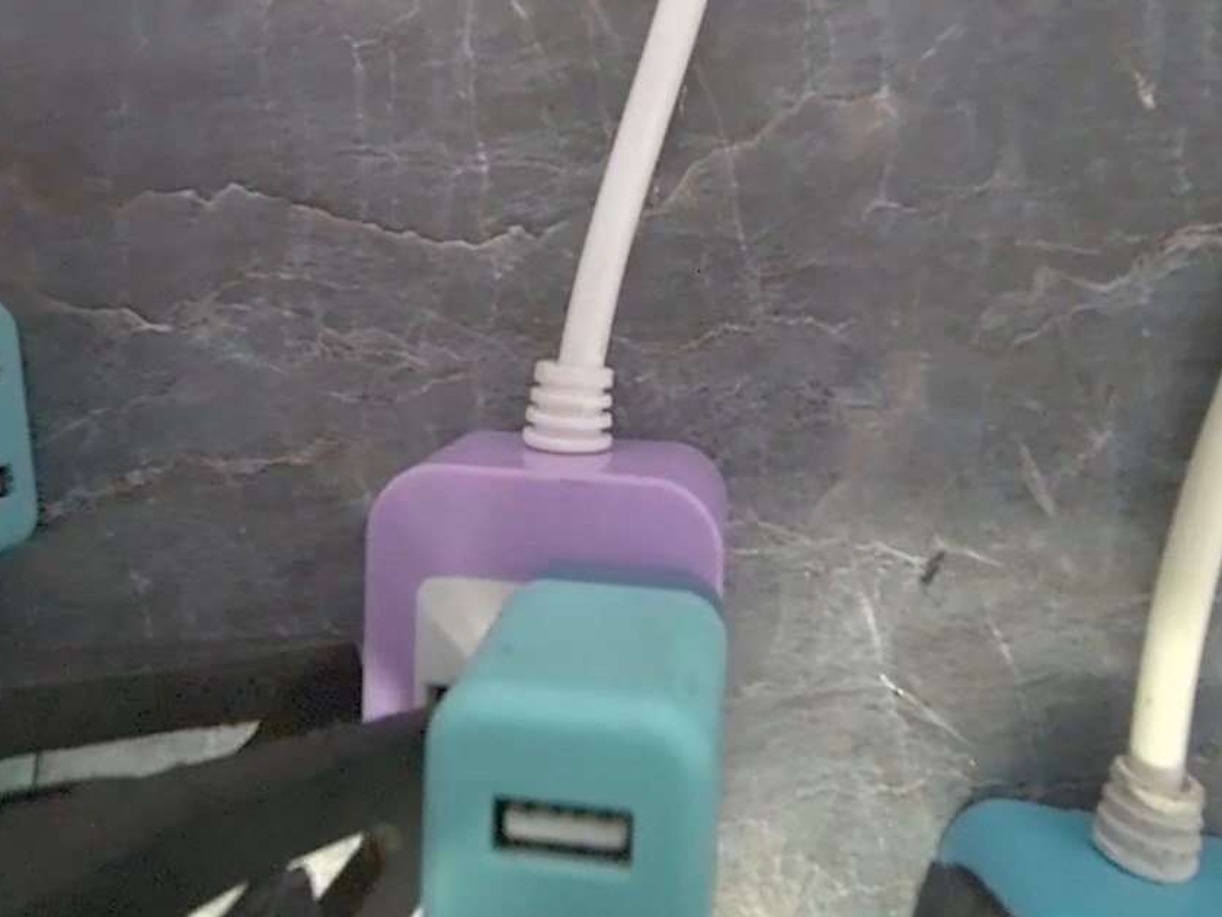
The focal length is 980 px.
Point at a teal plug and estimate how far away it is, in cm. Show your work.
Location: (570, 799)
Edges: (423, 864), (712, 881)
Size in pixels = sqrt((712 - 423)^2 + (881 - 864)^2) = 289 px
True size: about 2.5 cm
Distance from the camera = focal length * true size / size in pixels = 980 * 2.5 / 289 = 8.5 cm
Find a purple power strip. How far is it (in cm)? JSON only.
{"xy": [512, 514], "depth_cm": 13.2}
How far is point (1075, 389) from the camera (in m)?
0.151
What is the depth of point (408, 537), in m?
0.134
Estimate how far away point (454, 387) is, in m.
0.164
